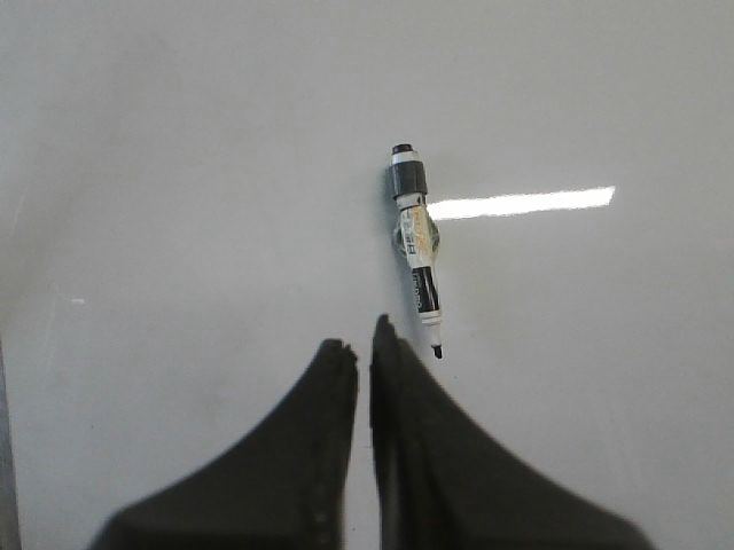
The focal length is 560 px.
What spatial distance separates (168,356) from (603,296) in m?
0.299

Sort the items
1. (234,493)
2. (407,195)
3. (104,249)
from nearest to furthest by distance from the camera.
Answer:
(234,493) < (407,195) < (104,249)

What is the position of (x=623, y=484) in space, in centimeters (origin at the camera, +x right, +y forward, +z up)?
(17.2, 38.2, -15.8)

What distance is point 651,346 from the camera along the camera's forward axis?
378mm

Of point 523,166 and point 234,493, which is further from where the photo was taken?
point 523,166

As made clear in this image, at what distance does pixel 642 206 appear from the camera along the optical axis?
377mm

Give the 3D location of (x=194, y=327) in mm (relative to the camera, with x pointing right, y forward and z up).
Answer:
(-119, 388, -53)

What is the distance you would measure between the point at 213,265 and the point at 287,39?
16.2 cm

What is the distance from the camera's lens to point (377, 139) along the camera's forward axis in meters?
0.383

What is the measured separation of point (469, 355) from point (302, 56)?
0.767ft

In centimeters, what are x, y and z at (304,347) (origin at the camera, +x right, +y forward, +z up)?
(-4.4, 38.6, -6.7)

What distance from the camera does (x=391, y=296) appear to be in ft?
1.259

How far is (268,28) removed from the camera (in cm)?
38.6

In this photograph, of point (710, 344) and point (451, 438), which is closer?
point (451, 438)

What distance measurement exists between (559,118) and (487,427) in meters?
0.214

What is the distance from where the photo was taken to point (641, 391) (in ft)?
1.243

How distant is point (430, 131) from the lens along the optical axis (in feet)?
1.253

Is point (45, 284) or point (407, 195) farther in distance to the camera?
point (45, 284)

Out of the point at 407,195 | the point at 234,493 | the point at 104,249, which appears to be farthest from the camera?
the point at 104,249

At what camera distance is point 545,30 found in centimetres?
37.9

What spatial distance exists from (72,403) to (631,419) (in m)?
0.382

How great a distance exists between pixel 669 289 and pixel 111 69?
40.5 cm

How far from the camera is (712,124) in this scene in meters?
0.374
